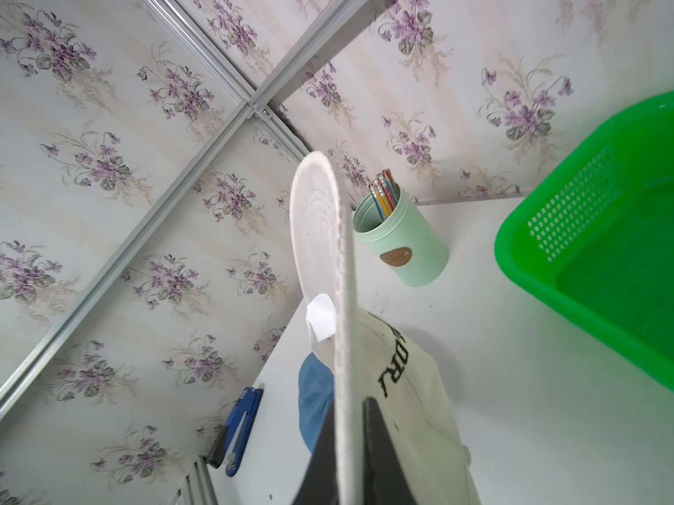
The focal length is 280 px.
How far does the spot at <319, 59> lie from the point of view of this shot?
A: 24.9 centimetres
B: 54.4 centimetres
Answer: B: 54.4 centimetres
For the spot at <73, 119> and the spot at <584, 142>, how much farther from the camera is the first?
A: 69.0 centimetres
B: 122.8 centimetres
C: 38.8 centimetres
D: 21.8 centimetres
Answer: D: 21.8 centimetres
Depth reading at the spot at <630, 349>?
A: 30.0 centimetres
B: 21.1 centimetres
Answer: B: 21.1 centimetres
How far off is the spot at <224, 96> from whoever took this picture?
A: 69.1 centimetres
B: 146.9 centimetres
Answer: A: 69.1 centimetres
